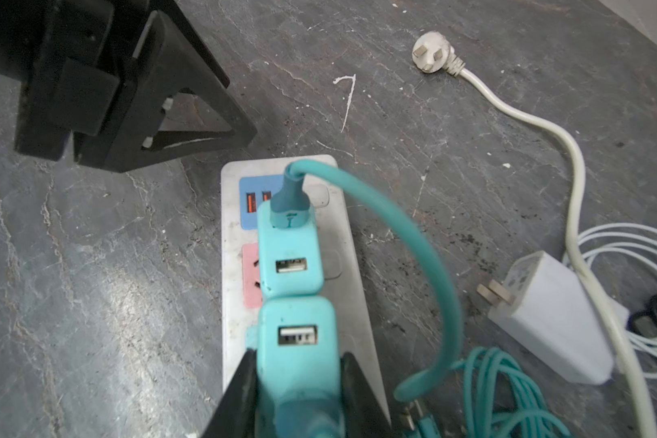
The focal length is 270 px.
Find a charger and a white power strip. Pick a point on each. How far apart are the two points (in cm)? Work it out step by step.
Charger: pixel (542, 308), depth ≈ 15.7 cm
White power strip: pixel (341, 290), depth ≈ 14.1 cm
Offset across the image ≈ 11.9 cm
Depth offset = 15.7 − 14.1 = 1.6 cm
Straight-line distance = √(offset across the image² + depth offset²) = √(11.9² + 1.6²) = 12.0 cm
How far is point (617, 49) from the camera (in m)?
0.311
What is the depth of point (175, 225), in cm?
19.1
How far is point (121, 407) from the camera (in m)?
0.147
